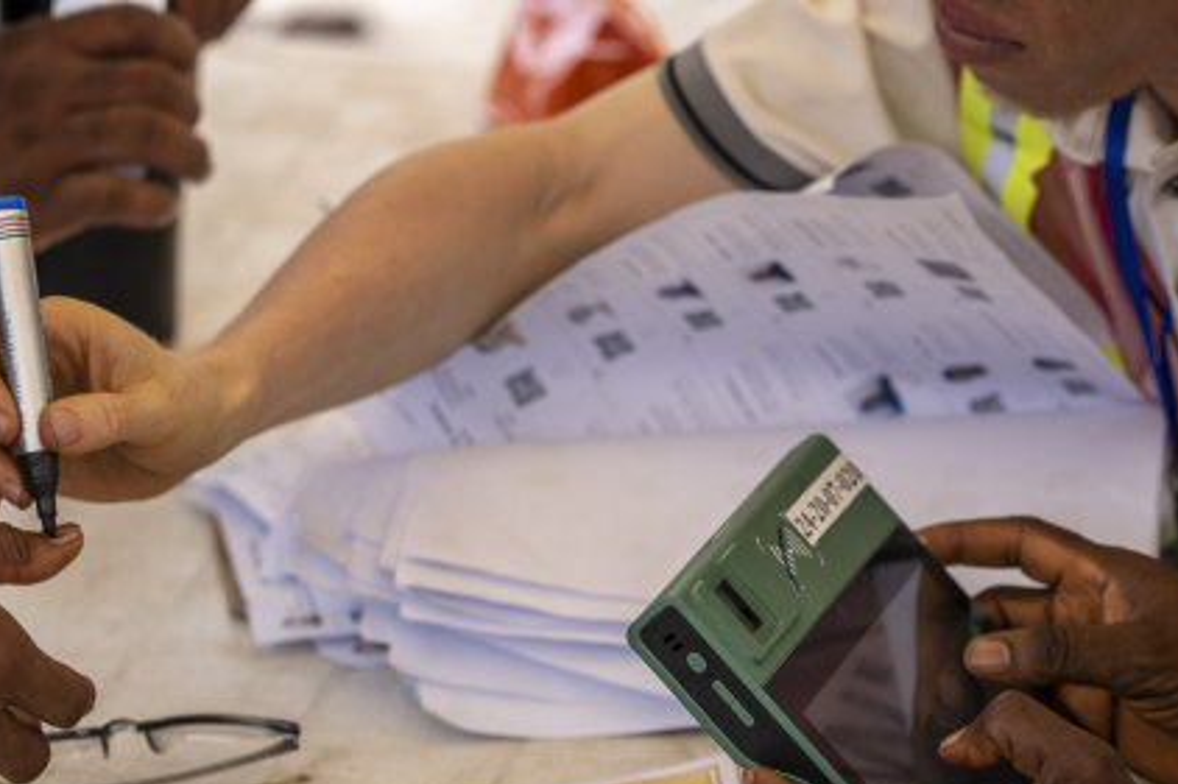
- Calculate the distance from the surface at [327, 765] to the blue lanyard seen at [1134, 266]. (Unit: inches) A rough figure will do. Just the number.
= 13
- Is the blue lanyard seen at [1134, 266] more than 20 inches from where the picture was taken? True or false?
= true
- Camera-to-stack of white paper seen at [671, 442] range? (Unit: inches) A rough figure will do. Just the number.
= 41
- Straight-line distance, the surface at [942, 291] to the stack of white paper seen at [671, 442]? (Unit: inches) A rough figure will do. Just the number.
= 4
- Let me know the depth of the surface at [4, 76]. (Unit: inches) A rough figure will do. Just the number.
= 45
